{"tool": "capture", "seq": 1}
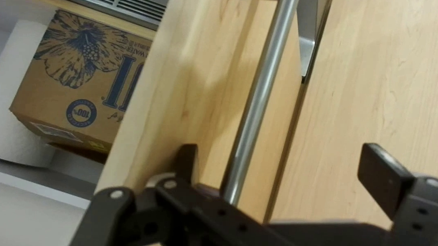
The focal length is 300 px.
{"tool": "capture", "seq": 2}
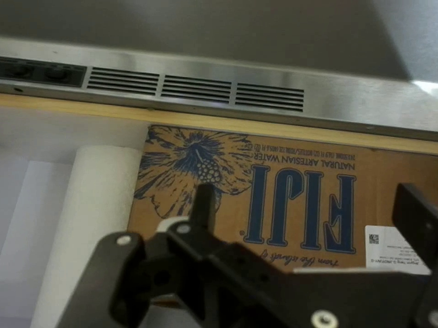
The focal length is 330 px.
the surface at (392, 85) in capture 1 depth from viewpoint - 50.7 centimetres.
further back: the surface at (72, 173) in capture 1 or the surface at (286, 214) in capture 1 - The surface at (72, 173) in capture 1.
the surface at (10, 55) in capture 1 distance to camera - 61.3 centimetres.
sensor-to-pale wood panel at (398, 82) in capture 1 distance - 50.8 centimetres.
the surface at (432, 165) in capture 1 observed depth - 48.4 centimetres.
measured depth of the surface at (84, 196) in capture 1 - 52.8 centimetres.
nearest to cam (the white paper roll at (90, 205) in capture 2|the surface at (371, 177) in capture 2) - The surface at (371, 177) in capture 2.
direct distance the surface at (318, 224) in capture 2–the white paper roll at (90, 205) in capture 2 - 33.3 centimetres.
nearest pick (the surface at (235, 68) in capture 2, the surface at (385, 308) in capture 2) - The surface at (385, 308) in capture 2.
